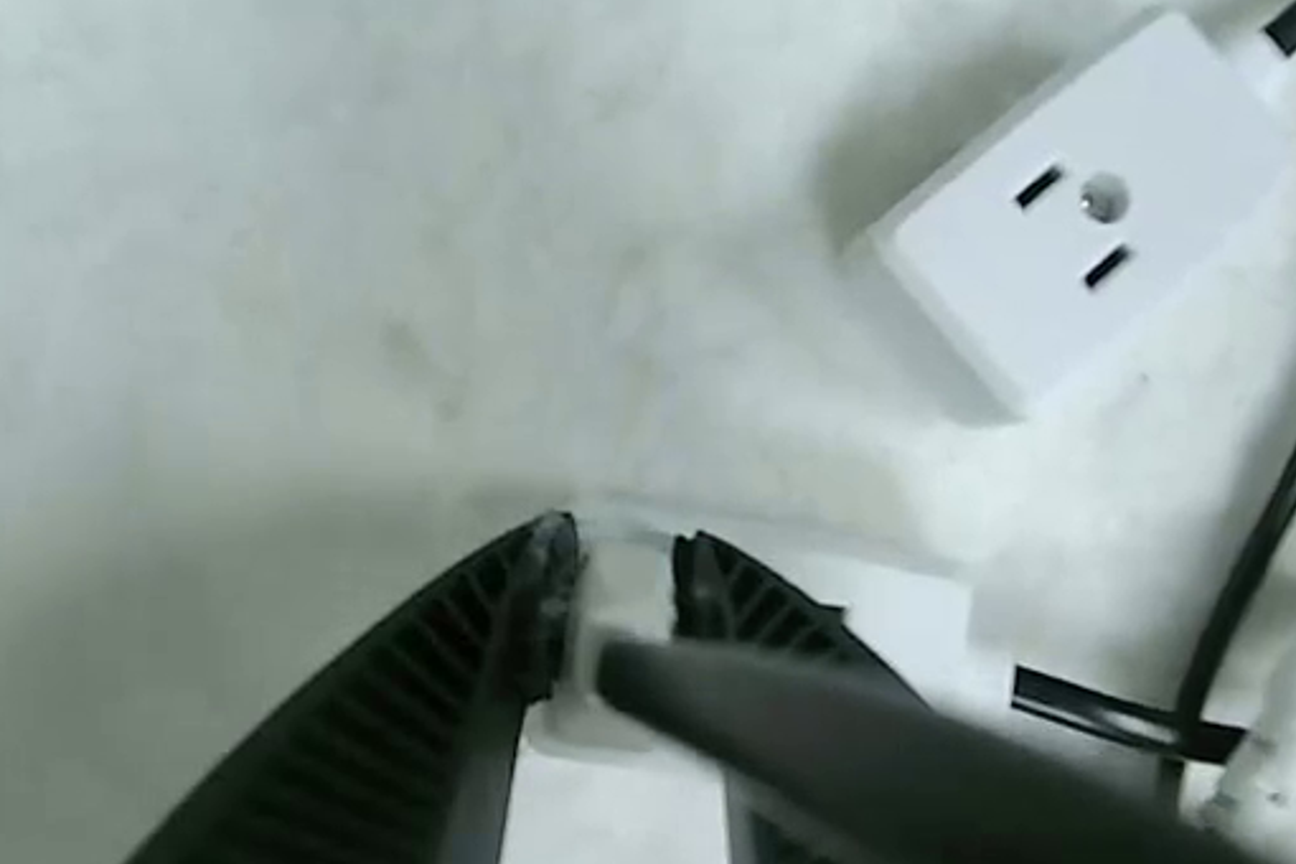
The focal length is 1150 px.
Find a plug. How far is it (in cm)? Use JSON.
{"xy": [1043, 247], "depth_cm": 13.5}
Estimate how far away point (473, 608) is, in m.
0.118
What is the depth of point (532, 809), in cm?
13.9
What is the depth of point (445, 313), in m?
0.140
